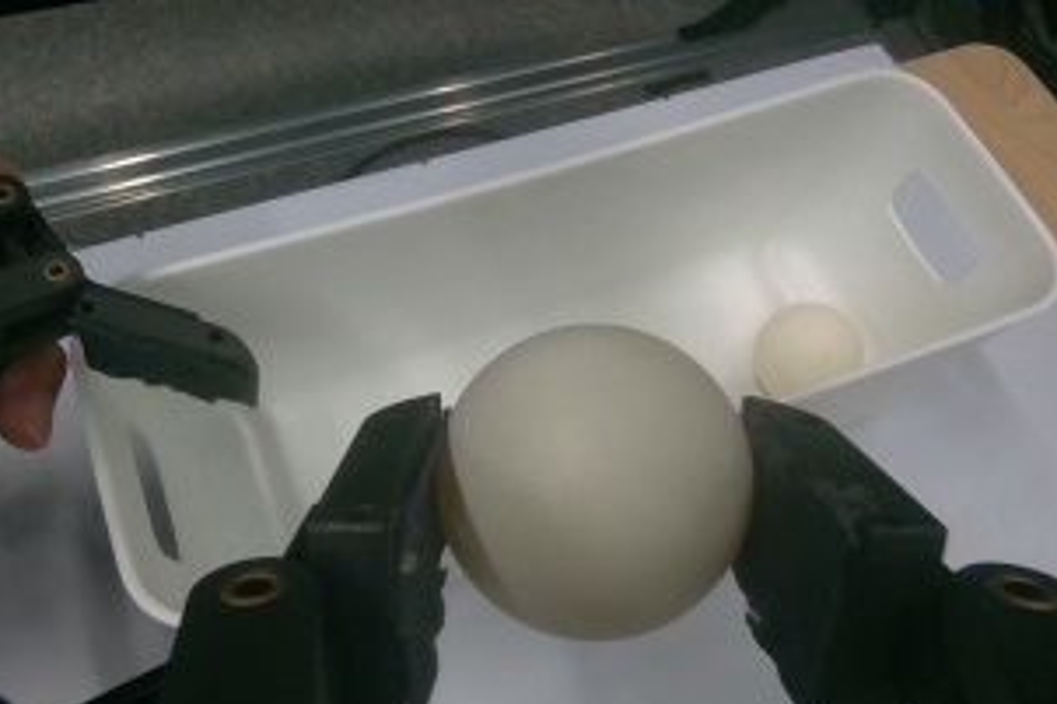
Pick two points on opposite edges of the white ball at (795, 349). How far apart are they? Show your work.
Physical size ≈ 3.8 cm
Edge pixels: (752, 369), (851, 324)
Apparent size = √((851 − 752)² + (369 − 324)²) = 109 px
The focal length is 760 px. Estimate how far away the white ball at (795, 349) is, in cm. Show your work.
Depth = focal length × physical size ÷ apparent size = 760 × 3.8 ÷ 109 = 26.5 cm
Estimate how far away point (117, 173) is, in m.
1.136
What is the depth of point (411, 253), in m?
0.240
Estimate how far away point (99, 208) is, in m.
1.144
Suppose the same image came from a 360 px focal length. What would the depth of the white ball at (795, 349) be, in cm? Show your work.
Depth = focal length × physical size ÷ apparent size = 360 × 3.8 ÷ 109 = 12.6 cm
